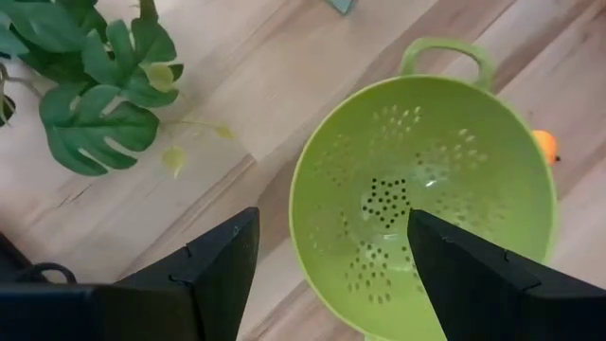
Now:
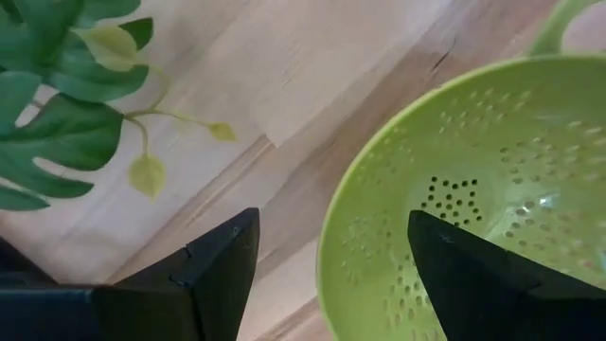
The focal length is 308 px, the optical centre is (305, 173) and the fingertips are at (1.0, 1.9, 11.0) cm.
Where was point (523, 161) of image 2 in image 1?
[431, 161]
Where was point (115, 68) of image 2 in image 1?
[159, 89]
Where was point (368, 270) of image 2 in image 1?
[332, 251]
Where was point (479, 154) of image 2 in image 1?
[402, 159]
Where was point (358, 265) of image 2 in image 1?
[325, 248]
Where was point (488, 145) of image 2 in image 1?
[406, 151]
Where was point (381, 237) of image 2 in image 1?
[340, 225]
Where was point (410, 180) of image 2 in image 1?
[357, 181]
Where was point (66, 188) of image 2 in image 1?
[119, 161]
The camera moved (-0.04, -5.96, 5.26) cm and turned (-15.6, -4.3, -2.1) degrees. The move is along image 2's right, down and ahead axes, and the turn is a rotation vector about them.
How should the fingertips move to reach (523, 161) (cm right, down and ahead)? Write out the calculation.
In image 1: (431, 161)
Lens distortion: small
With the camera's turn undone = (431, 161) rotated by (15.6, 4.3, 2.1) degrees = (468, 77)
Disparity in y = 77 − 161 = -84 px
Pixels from centre = 77 − 173 = -96 px
Depth = (focal length × move down − pixels from centre × move ahead) / disparity = (308 × (-5.96) − (-96) × 5.26) / (-84) = (-1835.68 − (-504.96)) / (-84) = -1330.72 / (-84) = 15.8 cm
Right of the camera ≈ 11.4 cm
Down from the camera ≈ -0.6 cm
Offset = (right, down, depth) − fingertips = (11.4, -0.6, 15.8) − (1.0, 1.9, 11.0) = (10.4, -2.5, 4.8) cm
Is that point where the fingertips would close? no
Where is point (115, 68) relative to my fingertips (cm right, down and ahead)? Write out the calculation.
In image 1: (159, 89)
Lens distortion: small
With the camera's turn undone = (159, 89) rotated by (15.6, 4.3, 2.1) degrees = (176, -12)
Disparity in y = -12 − 68 = -80 px
Pixels from centre = -12 − 173 = -185 px
Depth = (focal length × move down − pixels from centre × move ahead) / disparity = (308 × (-5.96) − (-185) × 5.26) / (-80) = (-1835.68 − (-973.1)) / (-80) = -862.58 / (-80) = 10.8 cm
Right of the camera = (x − centre x) × depth / focal length = (115 − 305) × 10.8 / 308 = -6.7 cm
Down from the camera = (y − centre y) × depth / focal length = (68 − 173) × 10.8 / 308 = -3.7 cm
Offset = (right, down, depth) − fingertips = (-6.7, -3.7, 10.8) − (1.0, 1.9, 11.0) = (-7.7, -5.6, -0.2) cm
Is that point where the fingertips would close? no
